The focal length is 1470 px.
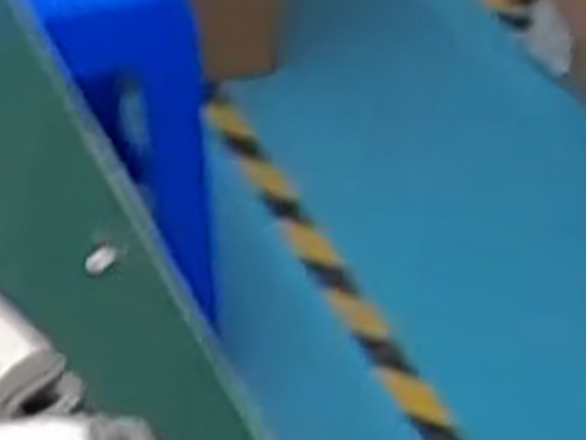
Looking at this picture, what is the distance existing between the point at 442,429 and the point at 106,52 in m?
0.561

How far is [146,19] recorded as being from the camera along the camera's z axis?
51.20 inches

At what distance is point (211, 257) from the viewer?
1.819m

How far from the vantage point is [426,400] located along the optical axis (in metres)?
1.582

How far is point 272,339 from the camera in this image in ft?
6.130

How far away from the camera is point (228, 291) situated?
1839mm

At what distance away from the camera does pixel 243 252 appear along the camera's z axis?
6.068 ft

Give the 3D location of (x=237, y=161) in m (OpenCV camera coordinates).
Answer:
(-0.070, -0.073, 1.866)

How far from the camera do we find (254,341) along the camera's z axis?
184.8 centimetres

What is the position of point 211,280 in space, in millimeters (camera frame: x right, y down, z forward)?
(-99, 74, 1804)

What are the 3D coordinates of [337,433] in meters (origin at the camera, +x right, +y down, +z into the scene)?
(0.057, 0.276, 1.893)

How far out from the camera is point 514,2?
7.358ft

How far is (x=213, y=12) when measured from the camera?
78.40 inches
